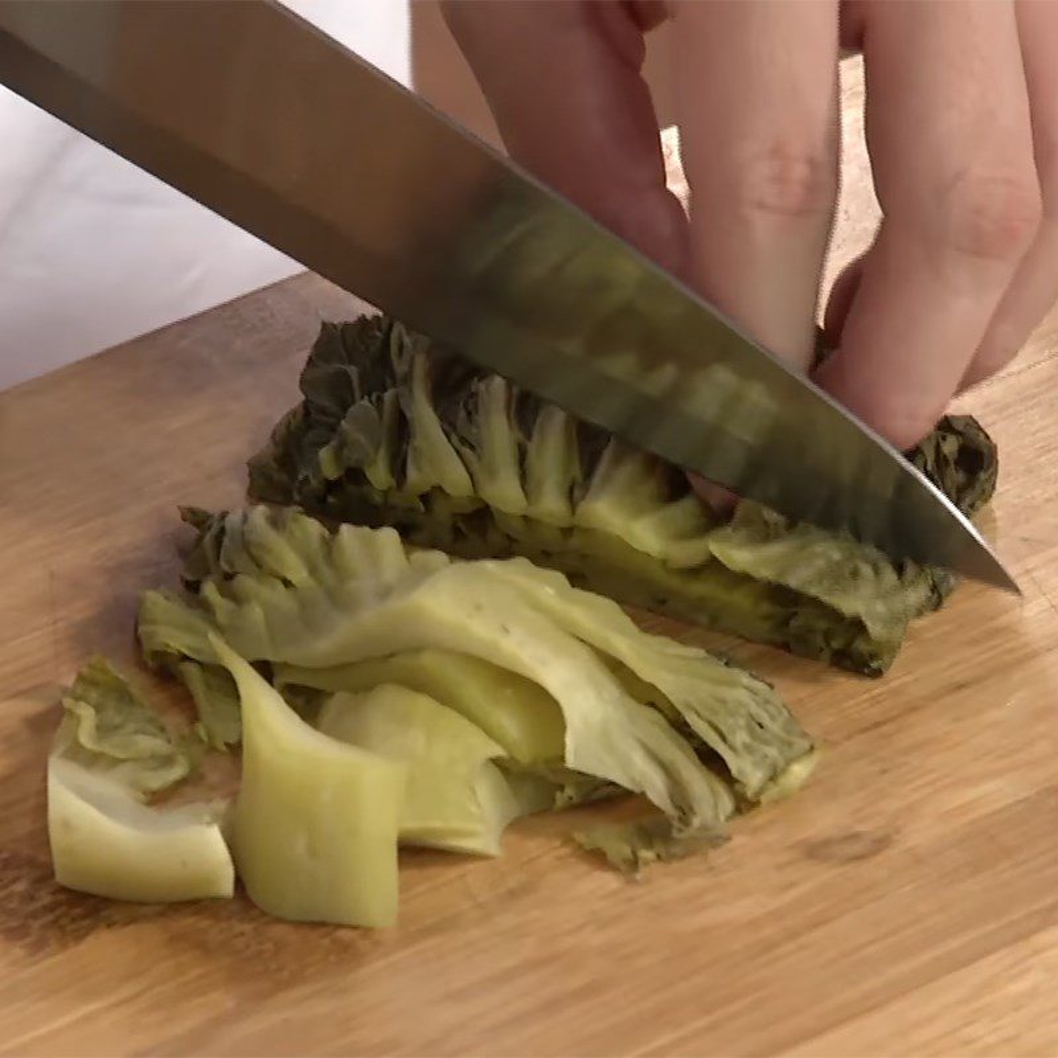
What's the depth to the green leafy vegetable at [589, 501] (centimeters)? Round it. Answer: It's roughly 34 centimeters from the lens.
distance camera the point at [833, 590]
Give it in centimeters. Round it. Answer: It's about 34 centimeters away.
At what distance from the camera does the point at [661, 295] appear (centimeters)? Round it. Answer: It's about 32 centimeters away.
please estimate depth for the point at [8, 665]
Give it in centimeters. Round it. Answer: Around 34 centimeters.
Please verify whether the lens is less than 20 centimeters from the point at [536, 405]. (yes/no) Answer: No
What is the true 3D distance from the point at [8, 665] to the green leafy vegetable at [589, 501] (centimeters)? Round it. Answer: Somewhere around 9 centimeters.
